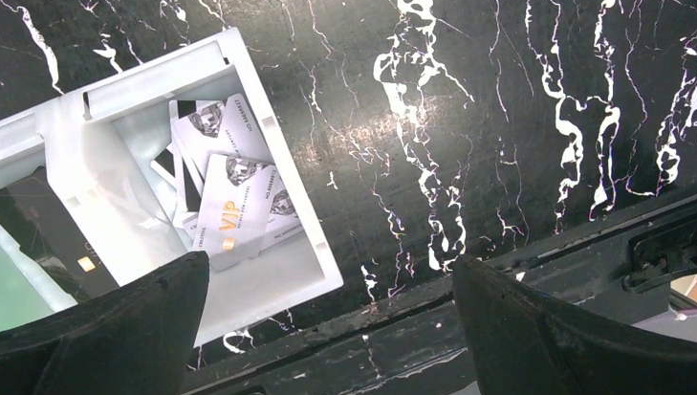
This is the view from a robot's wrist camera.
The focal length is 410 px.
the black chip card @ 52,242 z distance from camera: 30 cm
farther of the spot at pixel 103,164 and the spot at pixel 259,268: the spot at pixel 259,268
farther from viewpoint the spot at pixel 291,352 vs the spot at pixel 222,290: the spot at pixel 291,352
